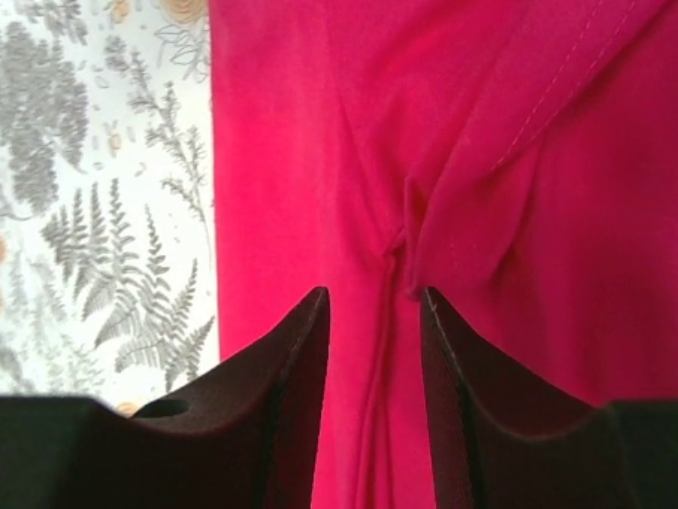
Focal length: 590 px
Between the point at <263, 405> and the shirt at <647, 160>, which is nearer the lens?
point at <263, 405>
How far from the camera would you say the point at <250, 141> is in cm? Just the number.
23.1
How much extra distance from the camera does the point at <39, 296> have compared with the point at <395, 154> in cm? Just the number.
19.5
